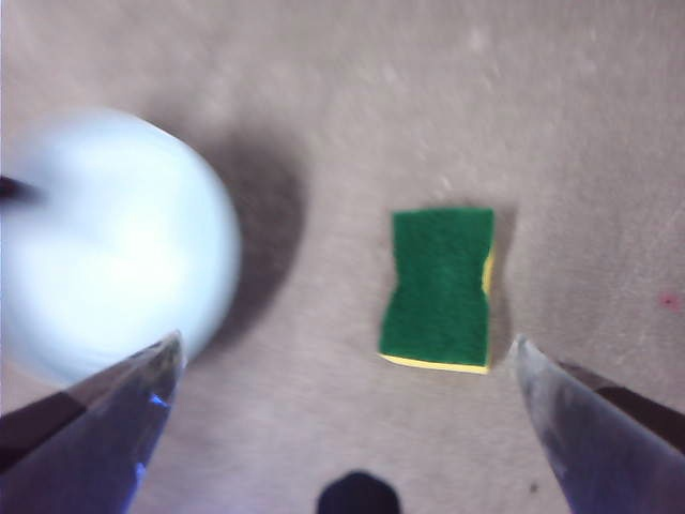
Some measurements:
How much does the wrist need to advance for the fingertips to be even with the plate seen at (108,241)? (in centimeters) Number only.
26.3
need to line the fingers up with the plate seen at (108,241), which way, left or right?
left
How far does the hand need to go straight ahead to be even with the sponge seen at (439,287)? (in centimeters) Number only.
15.4
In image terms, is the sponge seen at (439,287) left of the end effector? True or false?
false
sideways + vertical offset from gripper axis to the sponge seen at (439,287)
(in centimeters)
right: 5.5; down: 5.3
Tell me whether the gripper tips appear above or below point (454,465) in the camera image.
above
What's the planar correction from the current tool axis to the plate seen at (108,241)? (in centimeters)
left: 20.0; down: 6.2
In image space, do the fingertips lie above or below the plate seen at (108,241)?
below
